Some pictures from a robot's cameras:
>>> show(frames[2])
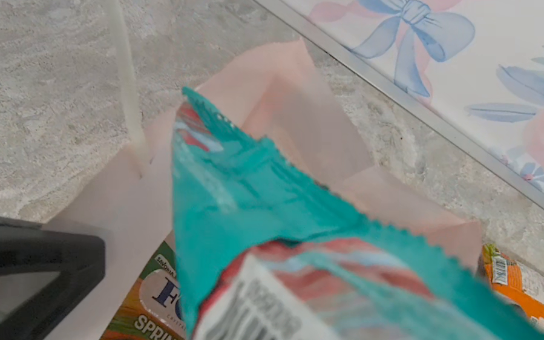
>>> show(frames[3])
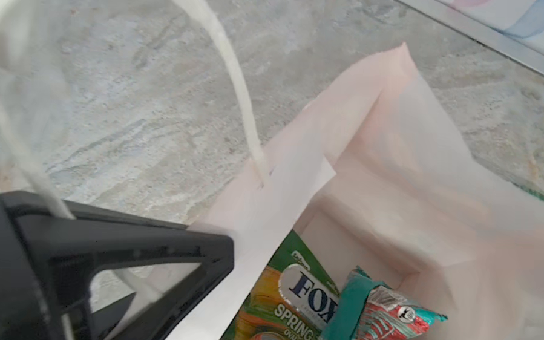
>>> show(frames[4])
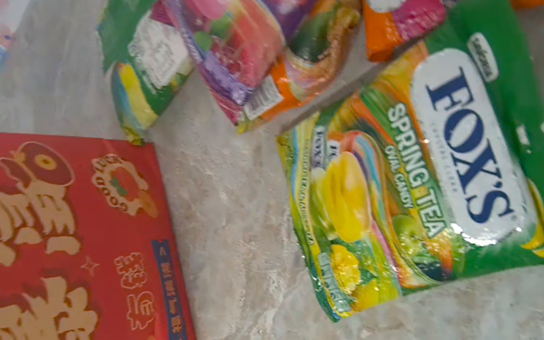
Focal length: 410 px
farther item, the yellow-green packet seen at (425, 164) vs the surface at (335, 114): The surface at (335, 114)
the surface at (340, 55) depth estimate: 28 centimeters
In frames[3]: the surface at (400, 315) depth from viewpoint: 25 centimeters
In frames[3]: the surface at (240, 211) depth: 18 centimeters
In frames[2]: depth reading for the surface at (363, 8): 52 centimeters
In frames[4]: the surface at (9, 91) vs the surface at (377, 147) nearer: The surface at (377, 147)
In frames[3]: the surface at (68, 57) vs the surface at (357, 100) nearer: The surface at (357, 100)
